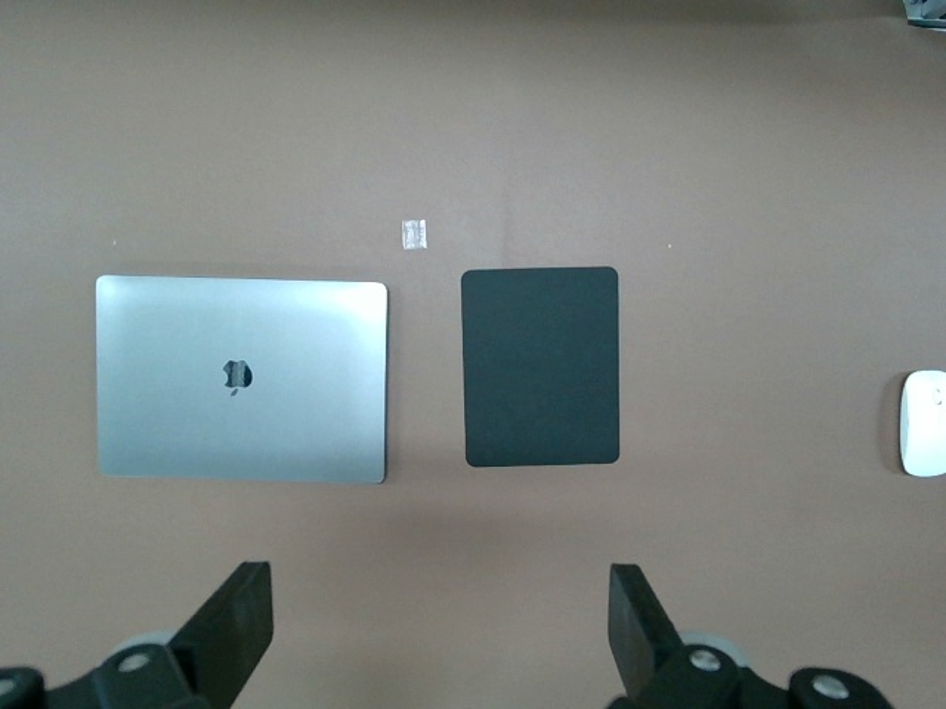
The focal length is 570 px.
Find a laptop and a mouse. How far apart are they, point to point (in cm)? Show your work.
Laptop: pixel (240, 378), depth ≈ 59.2 cm
Mouse: pixel (923, 423), depth ≈ 59.1 cm
Gap in the image plane ≈ 71.1 cm
Depth gap = 59.2 - 59.1 = 0.1 cm
Distance = √(gap in the image plane² + depth gap²) = √(71.1² + 0.1²) = 71.1 cm
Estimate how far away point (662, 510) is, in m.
0.609
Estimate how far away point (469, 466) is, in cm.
60.7
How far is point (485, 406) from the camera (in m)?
0.601
